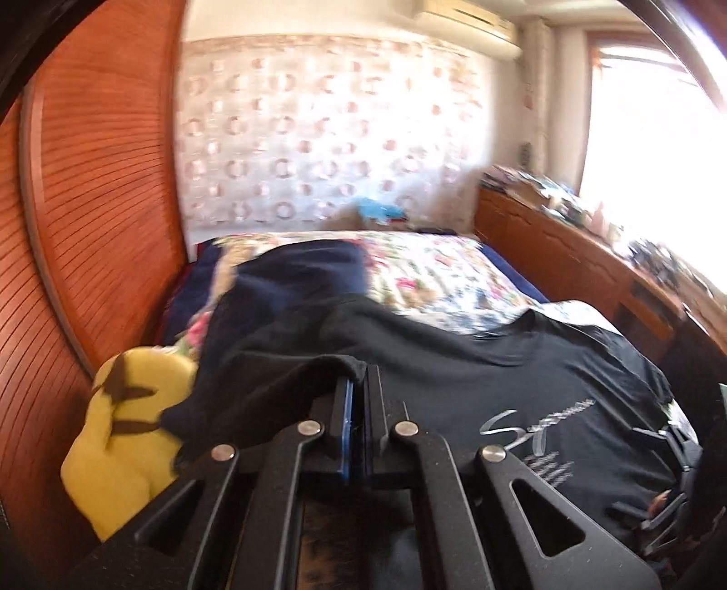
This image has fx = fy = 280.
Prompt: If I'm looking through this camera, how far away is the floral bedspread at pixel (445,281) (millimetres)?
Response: It's roughly 1067 millimetres from the lens.

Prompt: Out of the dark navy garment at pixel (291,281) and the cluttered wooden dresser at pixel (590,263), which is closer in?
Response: The dark navy garment, by the look of it.

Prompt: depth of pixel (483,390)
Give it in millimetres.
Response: Roughly 288 millimetres from the viewpoint.

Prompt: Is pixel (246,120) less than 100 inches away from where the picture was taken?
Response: yes

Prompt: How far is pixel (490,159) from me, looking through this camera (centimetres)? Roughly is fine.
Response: Pixel (490,159) sits about 192 centimetres away.

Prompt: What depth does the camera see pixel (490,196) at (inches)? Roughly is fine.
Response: That's 76 inches.

